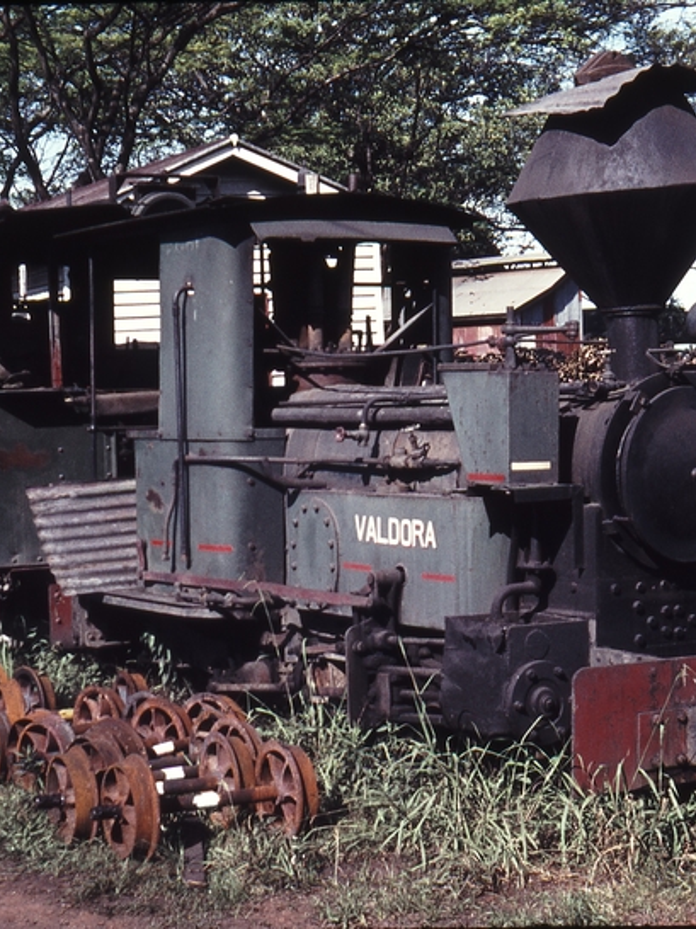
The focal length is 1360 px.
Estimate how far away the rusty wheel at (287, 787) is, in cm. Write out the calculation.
Edge pixels: (289, 745), (289, 835)
Real size ≈ 37.3 cm
Apparent size = 835 - 745 = 90 px
Distance = focal length · real size / apparent size = 1360 · 37.3 / 90 = 563.6 cm
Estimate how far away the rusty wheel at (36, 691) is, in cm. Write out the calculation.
Edge pixels: (25, 666), (44, 709)
Real size ≈ 26.5 cm
Apparent size = √((44 - 25)² + (709 - 666)²) = 47 px
Distance = focal length · real size / apparent size = 1360 · 26.5 / 47 = 766.8 cm
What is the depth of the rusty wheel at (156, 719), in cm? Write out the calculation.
Edge pixels: (130, 723), (191, 723)
Real size ≈ 29.5 cm
Apparent size = 191 - 130 = 61 px
Distance = focal length · real size / apparent size = 1360 · 29.5 / 61 = 657.7 cm
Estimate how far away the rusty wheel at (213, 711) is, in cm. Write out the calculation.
Edge pixels: (191, 727), (245, 712)
Real size ≈ 26.0 cm
Apparent size = √((245 - 191)² + (727 - 712)²) = 56 px
Distance = focal length · real size / apparent size = 1360 · 26.0 / 56 = 631.4 cm
